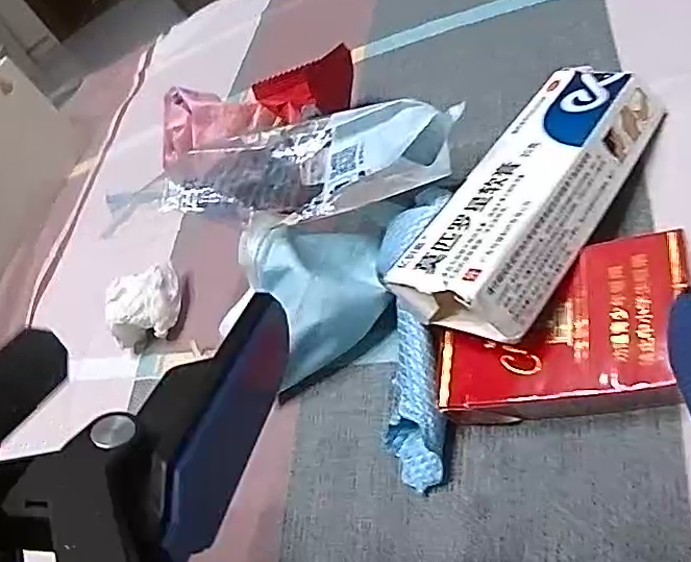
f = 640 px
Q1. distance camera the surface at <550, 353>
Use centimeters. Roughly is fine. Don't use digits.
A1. Twenty centimetres

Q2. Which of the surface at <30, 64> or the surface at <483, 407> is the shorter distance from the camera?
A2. The surface at <483, 407>

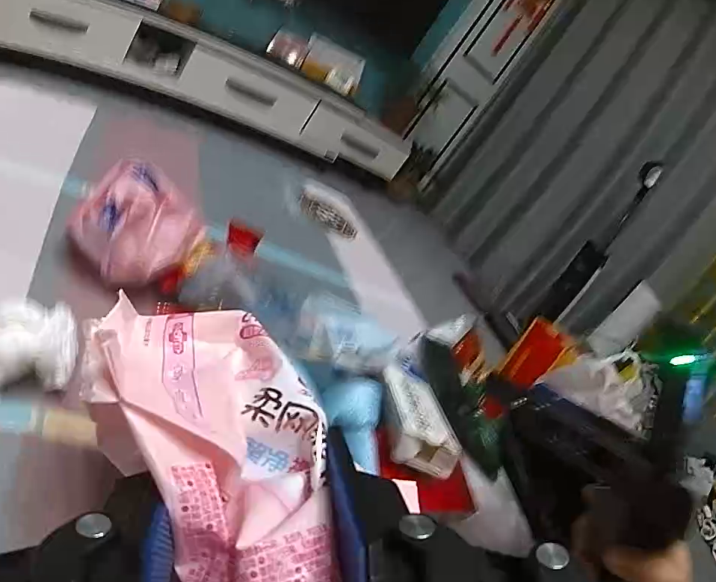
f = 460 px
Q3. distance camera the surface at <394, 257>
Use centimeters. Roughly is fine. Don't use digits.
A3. One hundred ninety-seven centimetres

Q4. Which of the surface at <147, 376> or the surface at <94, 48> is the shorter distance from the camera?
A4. The surface at <147, 376>

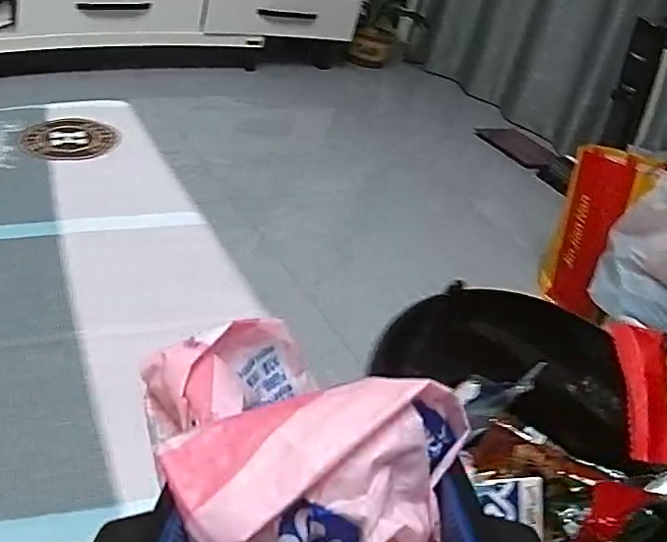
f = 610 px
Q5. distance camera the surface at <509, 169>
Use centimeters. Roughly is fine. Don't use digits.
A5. One hundred eighty-six centimetres

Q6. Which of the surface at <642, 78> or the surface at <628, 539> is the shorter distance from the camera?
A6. The surface at <628, 539>

